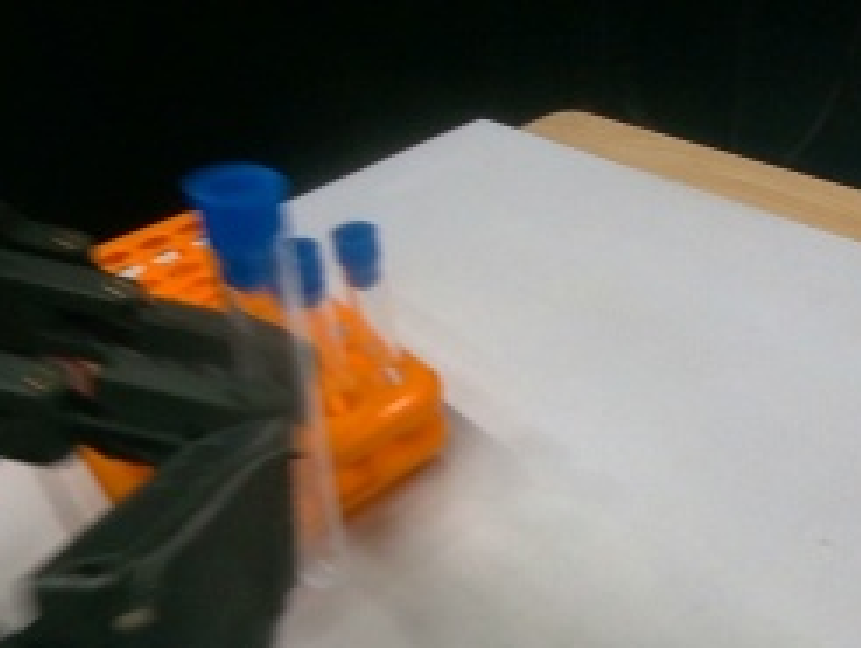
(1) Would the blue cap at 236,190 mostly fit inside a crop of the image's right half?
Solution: no
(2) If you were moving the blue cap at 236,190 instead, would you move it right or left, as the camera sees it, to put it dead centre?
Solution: right
